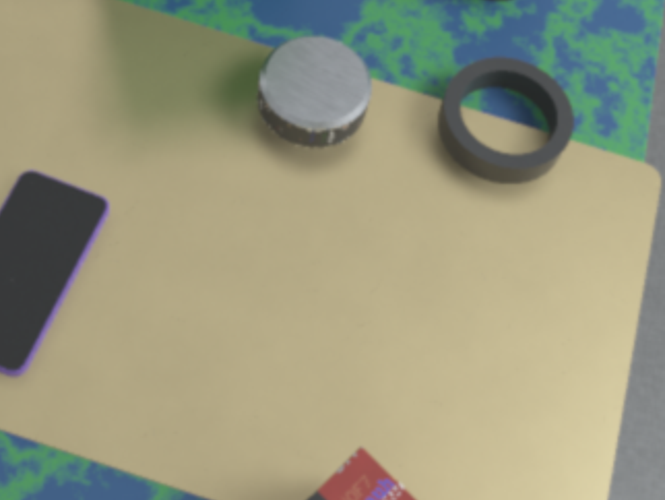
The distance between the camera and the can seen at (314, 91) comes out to 87.6 cm.
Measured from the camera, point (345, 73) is 88.7 cm away.
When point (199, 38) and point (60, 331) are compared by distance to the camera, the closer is point (60, 331).
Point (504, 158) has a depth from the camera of 88.5 cm.
